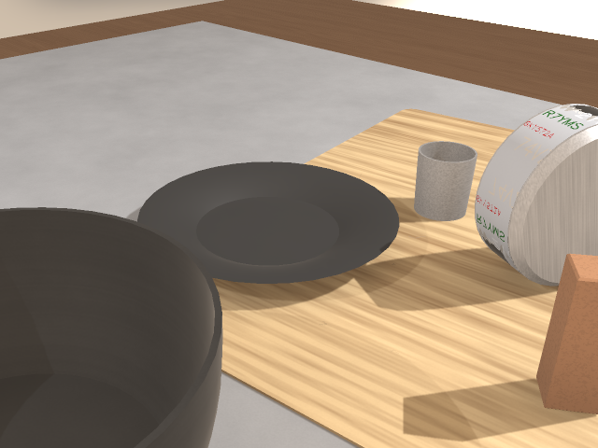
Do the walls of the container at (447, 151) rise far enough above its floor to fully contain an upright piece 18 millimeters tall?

Yes.

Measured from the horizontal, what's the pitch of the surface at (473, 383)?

0°.

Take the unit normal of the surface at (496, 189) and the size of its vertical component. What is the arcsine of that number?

13°.

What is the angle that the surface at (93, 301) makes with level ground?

75°.

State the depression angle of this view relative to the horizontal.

28°.

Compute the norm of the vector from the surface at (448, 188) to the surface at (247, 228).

118 millimeters.

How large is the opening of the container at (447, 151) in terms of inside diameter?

31 millimeters.

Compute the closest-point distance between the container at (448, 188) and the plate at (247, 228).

21 millimeters.

